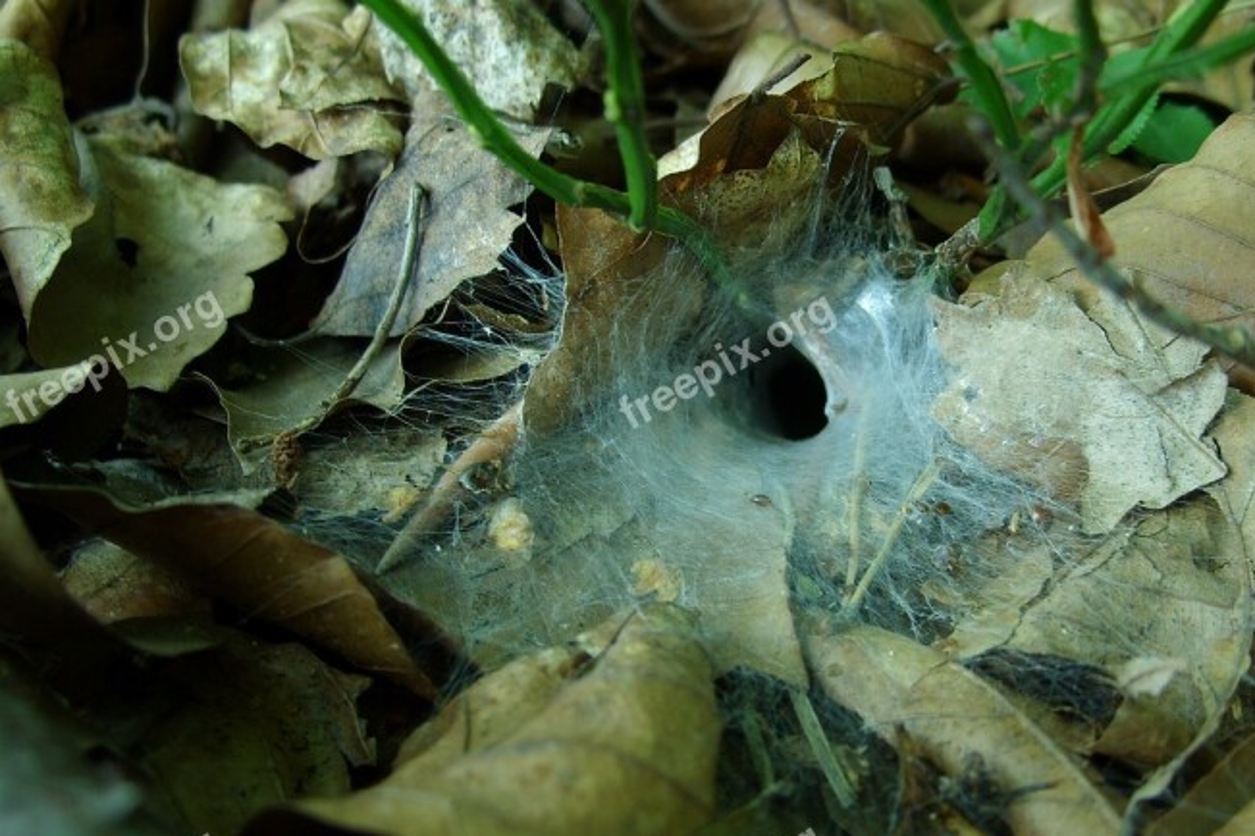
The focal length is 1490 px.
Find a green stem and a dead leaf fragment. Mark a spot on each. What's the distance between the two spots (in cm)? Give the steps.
Green stem: at (1186, 26), depth ≈ 22.4 cm
Dead leaf fragment: at (563, 783), depth ≈ 18.5 cm
Gap across the image ≈ 13.6 cm
Depth gap = 22.4 - 18.5 = 3.9 cm
Total distance = √(gap across the image² + depth gap²) = √(13.6² + 3.9²) = 14.1 cm
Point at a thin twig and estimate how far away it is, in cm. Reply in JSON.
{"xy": [394, 305], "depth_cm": 25.8}
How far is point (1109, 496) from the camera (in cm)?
24.2
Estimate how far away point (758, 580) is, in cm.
23.7
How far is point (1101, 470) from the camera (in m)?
0.24
